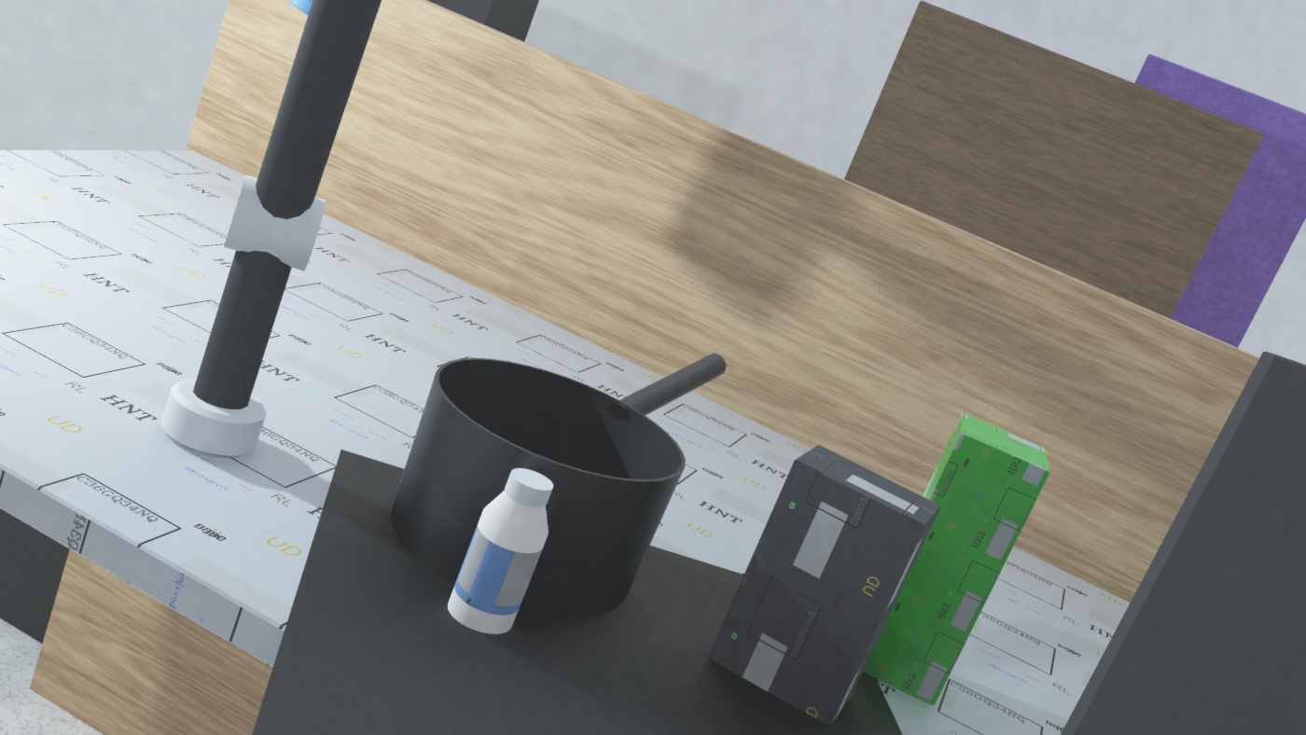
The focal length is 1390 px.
> What's farther from the viewpoint: the bottle @ (503, 555) or the box @ (958, 554)?
The box
> depth of pixel (475, 437)
Roughly is fine.
38 inches
> the depth at the pot @ (578, 503)? Roughly is fine.
38 inches
> What's the distance between the pot @ (578, 503) and the box @ (958, 554)? Roughly is fine.
12 inches
> State how much farther from the camera pixel (298, 286) is than pixel (808, 496). Roughly is fine.
20 inches
> Looking at this photo, what's the depth of pixel (651, 684)? Roughly is fine.
38 inches
